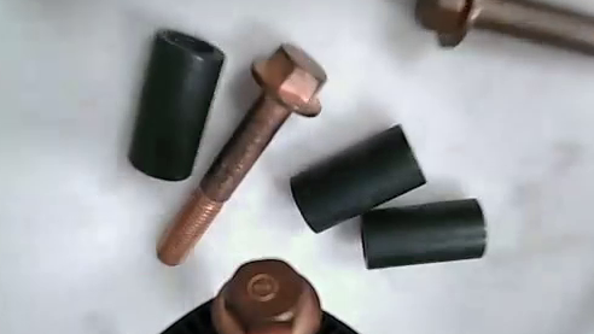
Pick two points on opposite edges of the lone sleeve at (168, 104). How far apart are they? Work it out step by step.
Physical size ≈ 1.7 cm
Endpoints: (139, 96), (207, 116)
Apparent size = √((207 - 139)² + (116 - 96)²) = 71 px
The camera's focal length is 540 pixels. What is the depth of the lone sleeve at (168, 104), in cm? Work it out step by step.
Depth = focal length × physical size / apparent size = 540 × 1.7 / 71 = 12.9 cm
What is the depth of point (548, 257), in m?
0.177
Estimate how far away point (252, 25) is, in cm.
14.7
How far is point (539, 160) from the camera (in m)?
0.161
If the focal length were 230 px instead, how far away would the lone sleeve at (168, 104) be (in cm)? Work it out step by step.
Depth = focal length × physical size / apparent size = 230 × 1.7 / 71 = 5.5 cm
